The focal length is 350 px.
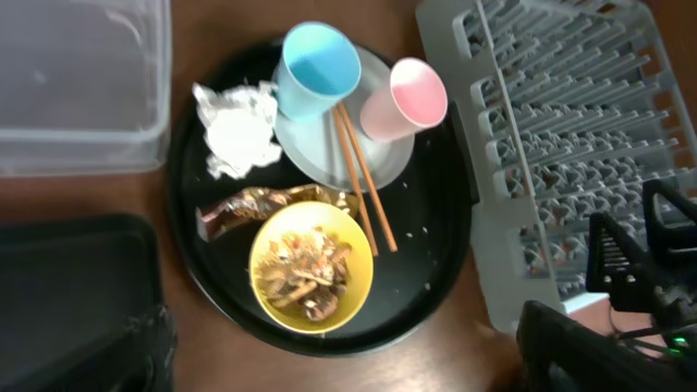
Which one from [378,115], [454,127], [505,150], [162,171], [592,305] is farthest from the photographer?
[592,305]

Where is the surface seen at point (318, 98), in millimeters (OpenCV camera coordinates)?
(-28, -91, 326)

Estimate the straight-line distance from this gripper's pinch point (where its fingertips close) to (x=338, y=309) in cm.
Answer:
26.1

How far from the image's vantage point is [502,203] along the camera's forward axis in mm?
436

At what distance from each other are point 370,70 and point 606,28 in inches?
19.25

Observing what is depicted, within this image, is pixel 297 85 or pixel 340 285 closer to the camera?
pixel 297 85

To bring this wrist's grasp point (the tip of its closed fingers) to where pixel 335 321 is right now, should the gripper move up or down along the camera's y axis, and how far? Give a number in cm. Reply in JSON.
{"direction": "down", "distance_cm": 8.3}

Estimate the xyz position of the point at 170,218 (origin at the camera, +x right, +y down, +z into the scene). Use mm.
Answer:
(-158, 19, 311)

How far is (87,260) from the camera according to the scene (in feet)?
0.95

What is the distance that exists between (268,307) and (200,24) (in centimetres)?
30.6

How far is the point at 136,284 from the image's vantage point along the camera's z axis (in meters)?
0.30

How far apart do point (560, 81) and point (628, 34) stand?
11.66 inches

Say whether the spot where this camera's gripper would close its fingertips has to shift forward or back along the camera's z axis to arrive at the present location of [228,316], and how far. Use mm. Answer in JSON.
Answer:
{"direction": "forward", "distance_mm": 214}

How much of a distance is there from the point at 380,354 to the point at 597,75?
1.905ft

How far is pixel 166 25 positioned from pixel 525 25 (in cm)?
57.4

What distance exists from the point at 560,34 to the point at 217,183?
24.80 inches

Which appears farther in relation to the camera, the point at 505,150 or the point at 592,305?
the point at 592,305

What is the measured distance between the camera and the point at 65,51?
12.41 inches

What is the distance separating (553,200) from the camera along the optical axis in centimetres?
54.1

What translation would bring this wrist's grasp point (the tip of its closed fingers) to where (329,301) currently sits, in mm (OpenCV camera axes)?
(-18, 65, 241)

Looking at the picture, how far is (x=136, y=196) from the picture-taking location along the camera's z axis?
0.32 metres

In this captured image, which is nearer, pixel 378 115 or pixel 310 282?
pixel 310 282

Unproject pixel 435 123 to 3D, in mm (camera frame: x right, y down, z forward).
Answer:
(92, -79, 379)

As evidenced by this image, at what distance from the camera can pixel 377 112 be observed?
0.39 metres

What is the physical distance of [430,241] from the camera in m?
0.45

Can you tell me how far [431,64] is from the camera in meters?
0.52

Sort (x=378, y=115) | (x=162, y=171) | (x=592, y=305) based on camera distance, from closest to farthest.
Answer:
(x=162, y=171), (x=378, y=115), (x=592, y=305)
